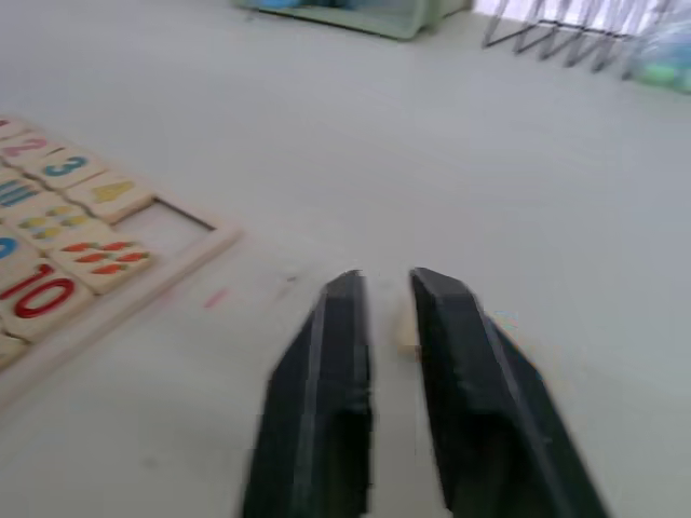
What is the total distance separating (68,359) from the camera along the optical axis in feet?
0.46

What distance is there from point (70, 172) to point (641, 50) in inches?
20.31

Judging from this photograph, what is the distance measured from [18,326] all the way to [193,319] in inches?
2.29

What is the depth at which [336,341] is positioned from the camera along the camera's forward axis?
0.07 metres

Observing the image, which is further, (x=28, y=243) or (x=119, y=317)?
(x=28, y=243)

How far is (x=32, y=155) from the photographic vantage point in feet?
0.75

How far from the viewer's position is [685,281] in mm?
196

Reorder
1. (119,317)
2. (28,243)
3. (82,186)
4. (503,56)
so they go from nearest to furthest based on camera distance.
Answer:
(119,317)
(28,243)
(82,186)
(503,56)

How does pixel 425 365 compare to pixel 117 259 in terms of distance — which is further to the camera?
pixel 117 259

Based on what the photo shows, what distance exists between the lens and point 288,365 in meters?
0.07

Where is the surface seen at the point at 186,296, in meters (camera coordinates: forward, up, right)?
(0.166, -0.014, -0.063)

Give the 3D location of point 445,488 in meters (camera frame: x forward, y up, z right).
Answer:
(0.067, -0.037, 0.016)

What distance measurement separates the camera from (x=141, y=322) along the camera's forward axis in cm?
15.5

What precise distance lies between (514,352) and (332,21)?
0.51 m

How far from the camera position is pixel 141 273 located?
170 millimetres

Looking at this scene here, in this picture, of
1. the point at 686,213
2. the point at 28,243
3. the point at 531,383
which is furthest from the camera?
the point at 686,213

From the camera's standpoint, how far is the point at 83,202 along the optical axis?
19.9 centimetres

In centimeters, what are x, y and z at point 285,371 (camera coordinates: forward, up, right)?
(6.8, -1.8, -1.0)

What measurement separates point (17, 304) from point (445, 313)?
15.7 centimetres

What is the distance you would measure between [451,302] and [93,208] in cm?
18.6

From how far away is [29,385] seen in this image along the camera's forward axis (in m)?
0.13

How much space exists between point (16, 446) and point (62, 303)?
52 millimetres

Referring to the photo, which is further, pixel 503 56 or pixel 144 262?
pixel 503 56
